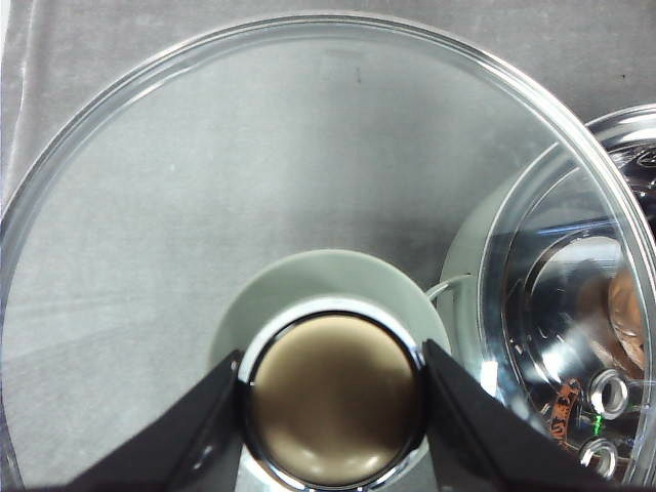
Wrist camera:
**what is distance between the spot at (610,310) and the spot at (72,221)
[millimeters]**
457 mm

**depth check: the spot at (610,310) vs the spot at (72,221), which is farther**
The spot at (72,221)

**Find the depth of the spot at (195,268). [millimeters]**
417 mm

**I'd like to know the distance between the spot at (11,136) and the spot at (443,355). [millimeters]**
503 mm

